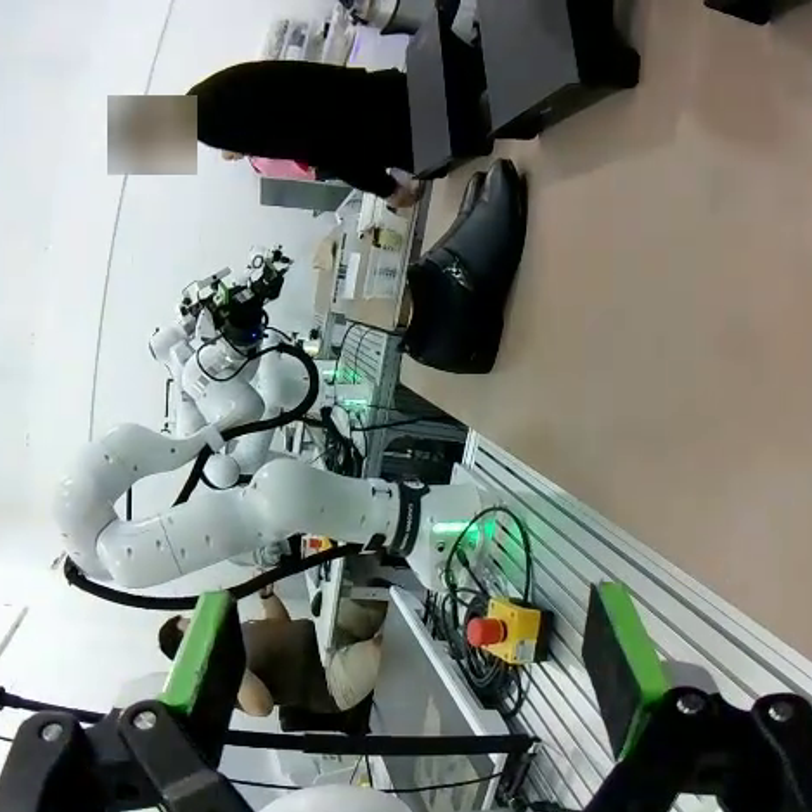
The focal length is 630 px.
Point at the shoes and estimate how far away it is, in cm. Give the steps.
Location: (464, 267)
Opposite edges: (425, 253), (514, 275)
Span in pixels = √((514 − 425)² + (275 − 253)²) = 92 px
True span ≈ 11.2 cm
Distance from the camera = focal length × true span ÷ span in pixels = 630 × 11.2 ÷ 92 = 76.7 cm
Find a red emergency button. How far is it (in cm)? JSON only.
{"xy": [497, 629], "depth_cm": 77.3}
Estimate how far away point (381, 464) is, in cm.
211.8
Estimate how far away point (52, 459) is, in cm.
432.2
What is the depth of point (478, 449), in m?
1.106
